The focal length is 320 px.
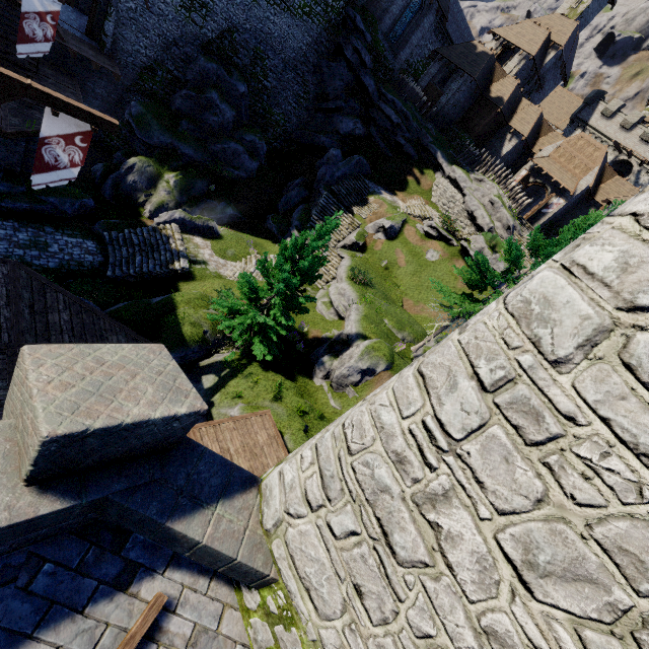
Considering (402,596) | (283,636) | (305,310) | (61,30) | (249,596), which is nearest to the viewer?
(402,596)

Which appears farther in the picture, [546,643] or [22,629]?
[22,629]

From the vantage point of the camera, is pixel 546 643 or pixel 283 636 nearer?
pixel 546 643

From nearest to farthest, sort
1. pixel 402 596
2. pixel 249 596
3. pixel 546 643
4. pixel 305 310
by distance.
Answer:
pixel 546 643 → pixel 402 596 → pixel 249 596 → pixel 305 310

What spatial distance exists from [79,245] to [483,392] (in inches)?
858

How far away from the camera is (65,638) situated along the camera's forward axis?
3162 millimetres

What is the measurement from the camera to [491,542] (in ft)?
7.71

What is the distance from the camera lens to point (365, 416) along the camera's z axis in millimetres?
3248

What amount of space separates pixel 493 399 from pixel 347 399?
1303 cm

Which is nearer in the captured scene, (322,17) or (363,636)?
(363,636)

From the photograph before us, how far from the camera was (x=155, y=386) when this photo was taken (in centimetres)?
336

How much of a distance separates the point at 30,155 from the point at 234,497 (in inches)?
899

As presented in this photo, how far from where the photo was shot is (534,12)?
240 ft

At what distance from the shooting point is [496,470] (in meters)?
2.35

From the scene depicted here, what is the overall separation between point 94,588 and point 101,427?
2260 millimetres

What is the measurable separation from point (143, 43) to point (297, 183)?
1443 cm

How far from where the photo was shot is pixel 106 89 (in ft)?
78.7

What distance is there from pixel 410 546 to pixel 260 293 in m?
12.4

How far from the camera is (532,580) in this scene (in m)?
2.18

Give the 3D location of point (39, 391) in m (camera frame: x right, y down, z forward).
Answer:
(-2.40, 0.57, 2.72)

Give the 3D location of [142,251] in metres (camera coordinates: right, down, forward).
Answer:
(-10.75, -4.28, 19.16)

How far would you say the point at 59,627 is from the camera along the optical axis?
318 centimetres

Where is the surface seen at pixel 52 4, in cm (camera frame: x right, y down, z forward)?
(-1101, -1293, 1312)
